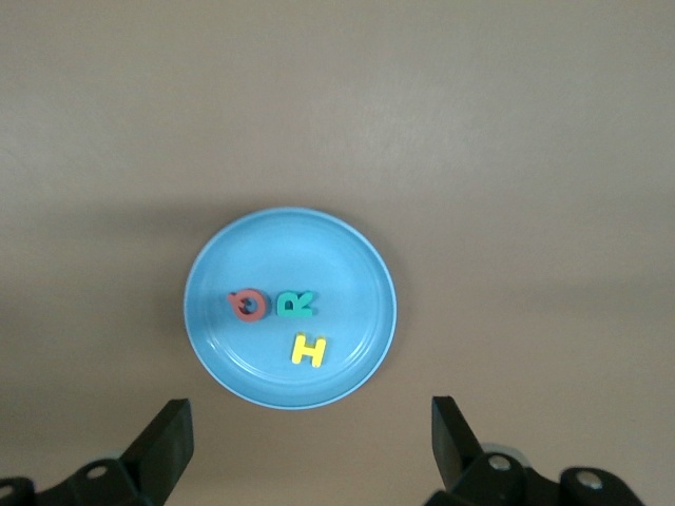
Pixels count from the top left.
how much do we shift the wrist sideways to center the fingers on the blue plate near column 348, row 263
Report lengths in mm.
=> 21 millimeters to the right
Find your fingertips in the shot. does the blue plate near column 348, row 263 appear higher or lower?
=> higher
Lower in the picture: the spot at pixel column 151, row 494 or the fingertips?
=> the spot at pixel column 151, row 494
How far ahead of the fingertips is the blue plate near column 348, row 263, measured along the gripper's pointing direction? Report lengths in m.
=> 0.228 meters
